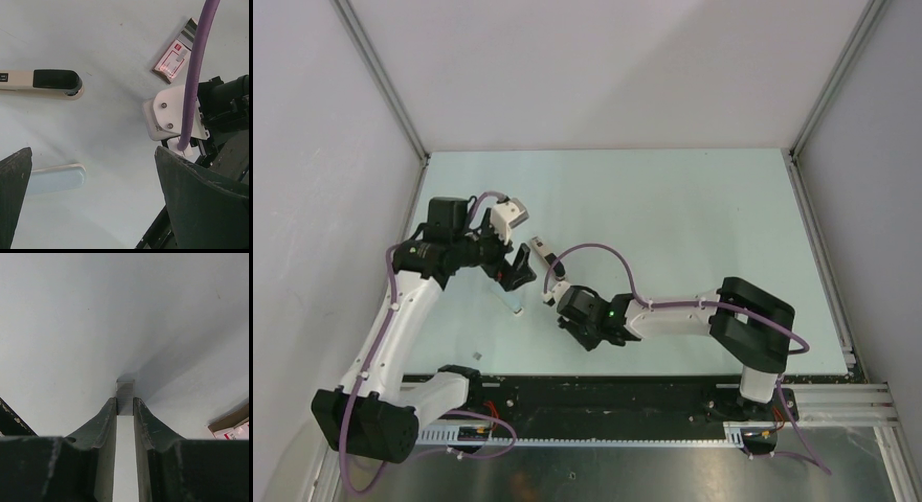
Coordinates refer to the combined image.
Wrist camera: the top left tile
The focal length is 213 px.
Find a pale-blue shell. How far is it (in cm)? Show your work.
Location: (55, 178)
Edge pixels: (53, 167), (56, 191)
Size in the image = √((56 − 53)² + (191 − 167)²) = 24 px
Actual size ≈ 3.6 cm
Depth = focal length × actual size / size in the image = 213 × 3.6 / 24 = 32.0 cm
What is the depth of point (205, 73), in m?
0.374
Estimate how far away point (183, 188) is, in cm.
10.8
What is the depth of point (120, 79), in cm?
35.4
